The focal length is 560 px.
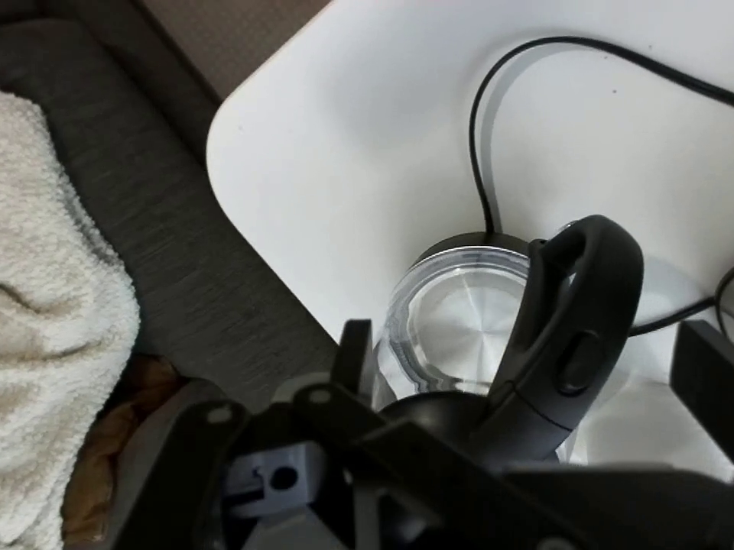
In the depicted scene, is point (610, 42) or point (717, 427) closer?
point (717, 427)

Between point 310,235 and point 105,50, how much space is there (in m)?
0.75

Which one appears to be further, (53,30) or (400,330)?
(53,30)

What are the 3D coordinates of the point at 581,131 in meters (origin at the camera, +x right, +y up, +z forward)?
(0.155, 0.104, 0.393)

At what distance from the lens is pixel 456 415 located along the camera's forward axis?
0.29 meters

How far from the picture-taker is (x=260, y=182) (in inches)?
19.10

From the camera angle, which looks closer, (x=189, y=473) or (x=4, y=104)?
(x=189, y=473)

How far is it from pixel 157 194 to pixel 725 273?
2.705 ft

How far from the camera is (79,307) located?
0.95 meters

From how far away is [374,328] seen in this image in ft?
1.72

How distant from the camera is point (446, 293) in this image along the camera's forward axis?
435 mm

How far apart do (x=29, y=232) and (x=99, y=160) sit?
15.0cm

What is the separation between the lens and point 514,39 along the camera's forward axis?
379mm

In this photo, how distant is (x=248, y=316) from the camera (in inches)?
39.36

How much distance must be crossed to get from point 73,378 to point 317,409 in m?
1.01

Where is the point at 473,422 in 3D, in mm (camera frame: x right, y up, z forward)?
(55, -75, 282)

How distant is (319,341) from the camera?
1.04 metres
